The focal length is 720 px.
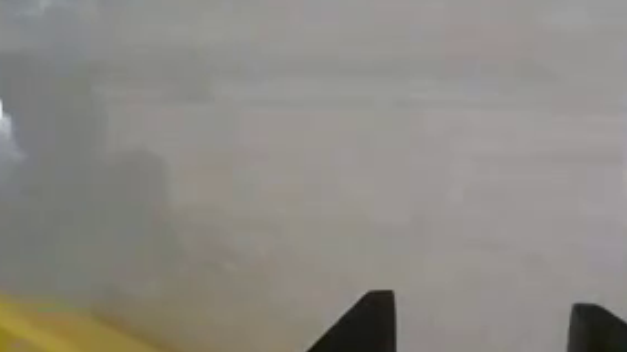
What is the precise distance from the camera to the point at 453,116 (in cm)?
20.8

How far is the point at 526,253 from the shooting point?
0.606ft

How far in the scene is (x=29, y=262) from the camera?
339 millimetres

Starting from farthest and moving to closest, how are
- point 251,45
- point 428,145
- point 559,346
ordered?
point 251,45, point 428,145, point 559,346

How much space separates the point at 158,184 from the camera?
0.965 feet

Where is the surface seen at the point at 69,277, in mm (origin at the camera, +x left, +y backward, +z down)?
(101, -320, 44)

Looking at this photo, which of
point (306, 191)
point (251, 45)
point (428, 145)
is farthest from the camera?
point (251, 45)

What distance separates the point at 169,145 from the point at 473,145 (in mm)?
136

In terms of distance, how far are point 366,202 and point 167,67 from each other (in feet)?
0.39

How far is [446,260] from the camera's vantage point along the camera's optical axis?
0.659ft

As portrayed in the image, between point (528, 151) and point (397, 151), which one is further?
point (397, 151)

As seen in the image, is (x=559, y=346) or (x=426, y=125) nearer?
(x=559, y=346)

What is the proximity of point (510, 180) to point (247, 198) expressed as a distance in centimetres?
10.3

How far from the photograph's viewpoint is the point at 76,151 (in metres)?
0.33

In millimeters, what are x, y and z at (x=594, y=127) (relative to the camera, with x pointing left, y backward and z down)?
(-72, -178, -13)

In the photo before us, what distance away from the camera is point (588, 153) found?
0.585ft

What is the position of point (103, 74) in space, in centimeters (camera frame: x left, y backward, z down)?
(8.9, -33.0, -4.4)

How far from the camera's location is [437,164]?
0.21m

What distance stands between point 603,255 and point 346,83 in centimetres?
10.4

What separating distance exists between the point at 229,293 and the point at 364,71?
9.1cm

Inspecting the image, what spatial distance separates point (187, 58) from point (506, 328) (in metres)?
0.17

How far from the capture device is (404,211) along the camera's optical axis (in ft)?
0.70

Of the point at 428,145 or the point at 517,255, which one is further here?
the point at 428,145
